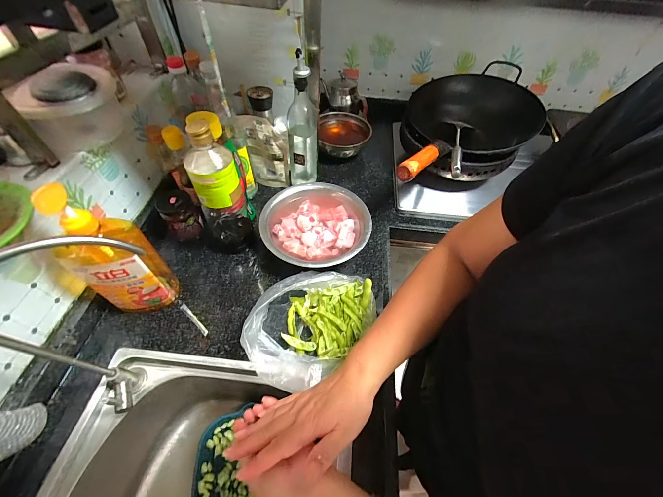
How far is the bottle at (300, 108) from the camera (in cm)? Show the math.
Edge pixels: (301, 50), (301, 184)
Physical size ≈ 30.3 cm
Apparent size = 184 − 50 = 134 px
Focal length ≈ 280 px
Depth = focal length × physical size / apparent size = 280 × 30.3 / 134 = 63.3 cm
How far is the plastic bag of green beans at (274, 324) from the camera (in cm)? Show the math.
Edge pixels: (356, 275), (269, 384)
Physical size ≈ 24.3 cm
Apparent size = √((356 − 269)² + (384 − 275)²) = 139 px
Depth = focal length × physical size / apparent size = 280 × 24.3 / 139 = 48.9 cm
